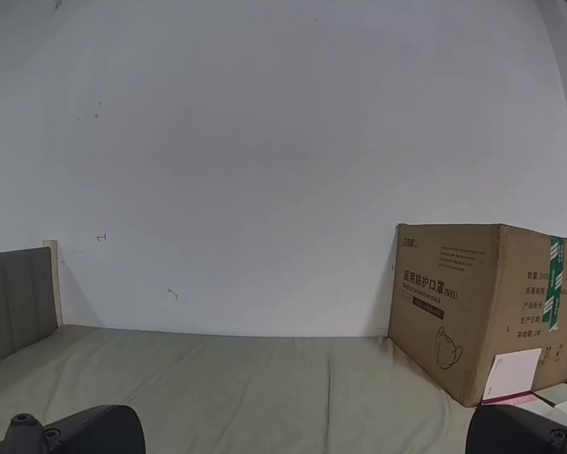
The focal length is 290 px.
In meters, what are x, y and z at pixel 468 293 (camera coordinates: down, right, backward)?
(0.166, 0.508, -0.669)

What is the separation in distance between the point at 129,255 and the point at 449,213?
1405mm

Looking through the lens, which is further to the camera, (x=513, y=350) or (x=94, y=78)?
(x=94, y=78)

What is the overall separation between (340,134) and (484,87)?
875mm

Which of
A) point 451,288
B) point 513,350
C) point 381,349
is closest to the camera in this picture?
point 513,350

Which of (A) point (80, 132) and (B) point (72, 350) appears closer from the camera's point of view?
(B) point (72, 350)

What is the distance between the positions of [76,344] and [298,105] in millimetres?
1271

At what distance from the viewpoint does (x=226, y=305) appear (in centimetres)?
112.3

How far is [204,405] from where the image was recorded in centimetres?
59.1

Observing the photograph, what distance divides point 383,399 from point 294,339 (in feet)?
1.64

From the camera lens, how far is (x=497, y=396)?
0.56 metres

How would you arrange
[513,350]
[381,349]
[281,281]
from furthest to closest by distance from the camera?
[281,281] > [381,349] > [513,350]

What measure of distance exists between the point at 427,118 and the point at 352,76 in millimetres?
384

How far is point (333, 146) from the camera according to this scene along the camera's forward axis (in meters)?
1.15

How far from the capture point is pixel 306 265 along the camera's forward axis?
1148mm

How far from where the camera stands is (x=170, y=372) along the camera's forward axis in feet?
2.42

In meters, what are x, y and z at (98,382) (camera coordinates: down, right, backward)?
(0.406, -0.533, -0.622)

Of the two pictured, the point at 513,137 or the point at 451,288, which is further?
the point at 513,137

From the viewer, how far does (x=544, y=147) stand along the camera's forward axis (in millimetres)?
1191

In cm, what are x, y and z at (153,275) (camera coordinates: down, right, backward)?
(18.5, -53.9, -110.3)

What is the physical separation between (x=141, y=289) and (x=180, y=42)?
1.10m

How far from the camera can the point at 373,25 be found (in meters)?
1.15

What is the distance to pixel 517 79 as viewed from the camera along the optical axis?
1170mm
